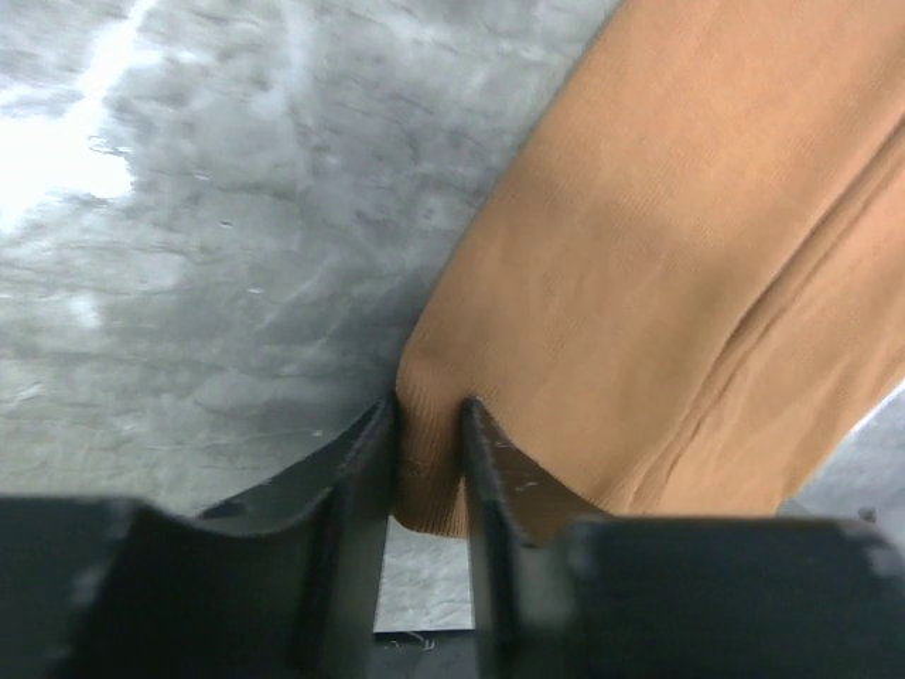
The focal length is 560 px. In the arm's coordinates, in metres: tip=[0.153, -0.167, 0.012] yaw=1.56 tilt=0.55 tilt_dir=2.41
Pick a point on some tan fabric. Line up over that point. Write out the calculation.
Tan fabric: pixel (668, 303)
Spot straight below the gripper: (428, 408)
Error right in the picture ~ 0.074 m
Error up in the picture ~ 0.020 m
Picture right, in the arm's axes = (cos(yaw), sin(yaw)) = (cos(1.56), sin(1.56)) = (0.011, 1.000)
Picture up, in the arm's axes = (-sin(yaw), cos(yaw)) = (-1.000, 0.011)
Move = error right * picture right + error up * picture up = 0.074 * (0.011, 1.000) + 0.020 * (-1.000, 0.011) = (-0.019, 0.074) m
Target = tip + move = (0.153, -0.167) + (-0.019, 0.074) = (0.134, -0.093) m
Length of the move = sqrt((-0.019)**2 + 0.074**2) = 0.076 m
Already lined up (within 0.02 m)? 0.076 >= 0.02, so no
